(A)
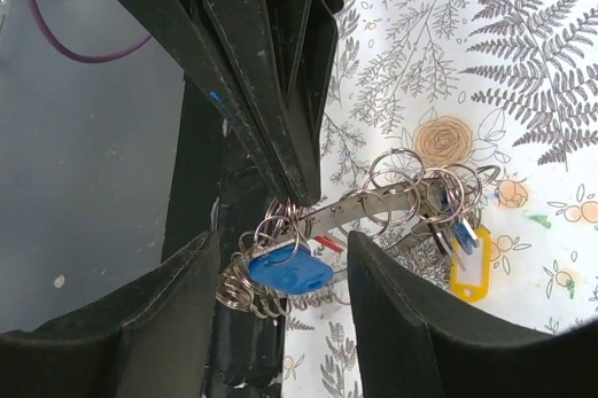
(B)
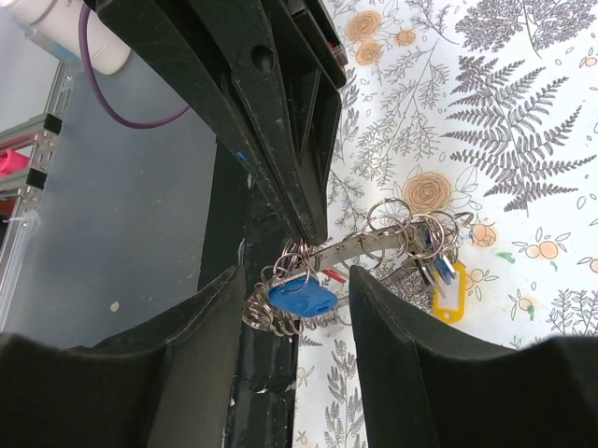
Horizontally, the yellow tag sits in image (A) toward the right.
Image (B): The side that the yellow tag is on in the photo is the right.
